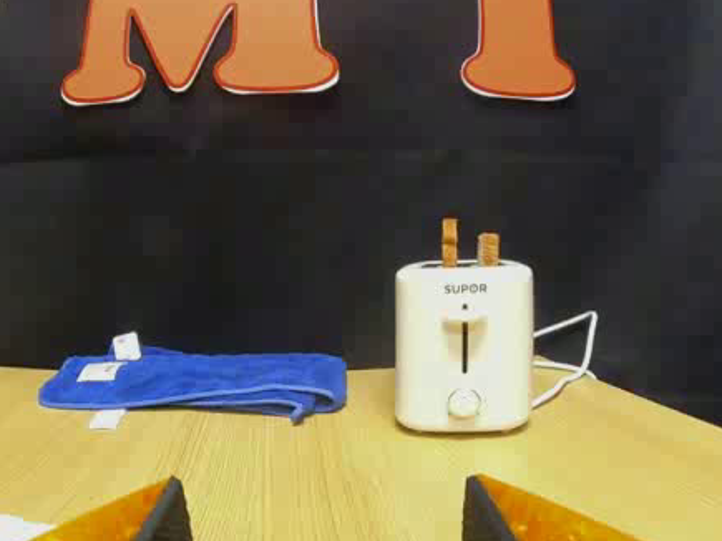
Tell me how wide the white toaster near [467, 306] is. About 12.2cm.
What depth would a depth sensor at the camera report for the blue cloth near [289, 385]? Estimated at 56.1cm.
